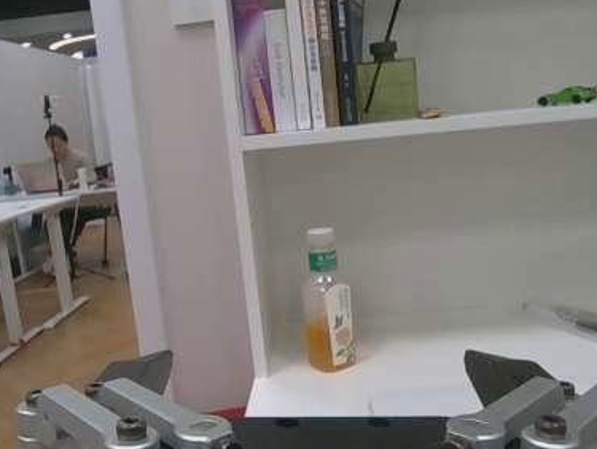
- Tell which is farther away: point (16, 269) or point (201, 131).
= point (16, 269)
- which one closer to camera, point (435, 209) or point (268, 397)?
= point (268, 397)
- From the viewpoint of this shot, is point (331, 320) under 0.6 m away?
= No.
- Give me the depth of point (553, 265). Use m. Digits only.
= 1.090
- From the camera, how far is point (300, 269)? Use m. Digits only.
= 1.104
